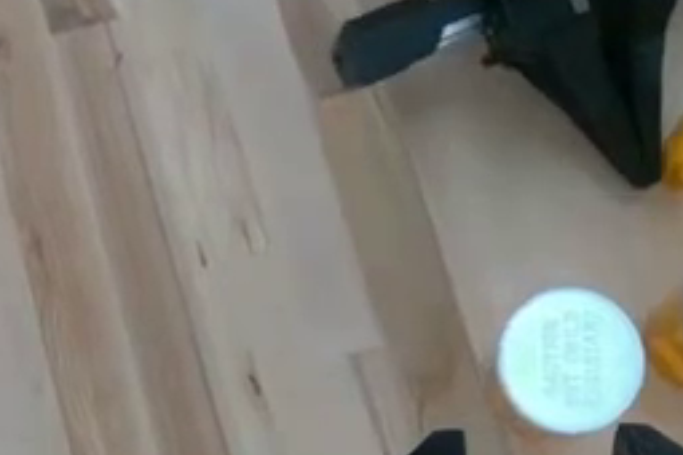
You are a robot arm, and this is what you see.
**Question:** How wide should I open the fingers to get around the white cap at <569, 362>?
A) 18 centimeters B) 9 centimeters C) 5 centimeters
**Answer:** C

